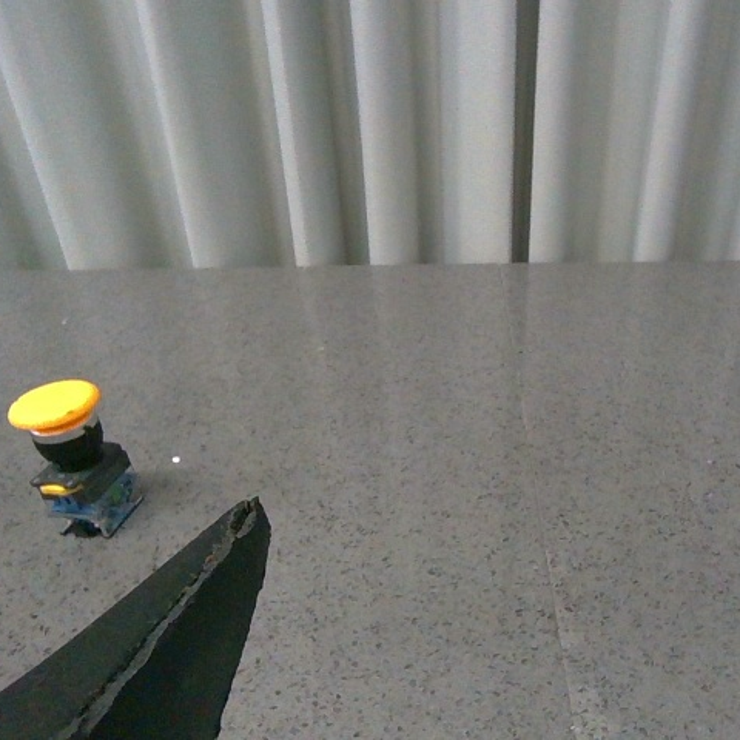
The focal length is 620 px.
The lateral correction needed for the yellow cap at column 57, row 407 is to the left.
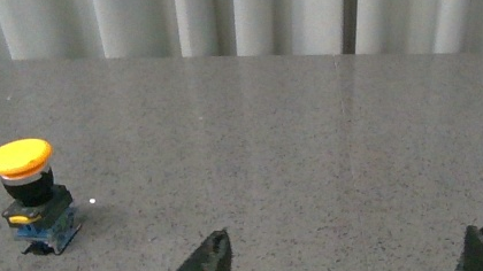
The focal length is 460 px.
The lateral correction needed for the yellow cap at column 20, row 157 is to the left.
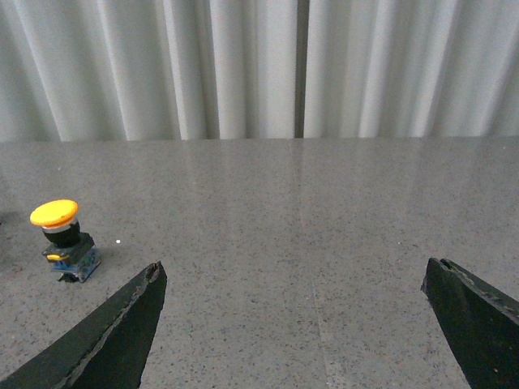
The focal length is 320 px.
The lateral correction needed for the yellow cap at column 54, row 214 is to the left.
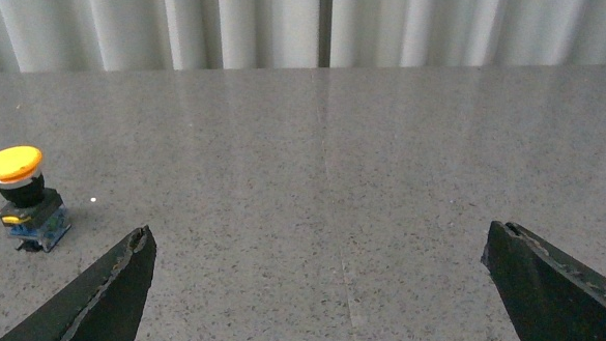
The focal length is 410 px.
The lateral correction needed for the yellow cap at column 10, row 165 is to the left.
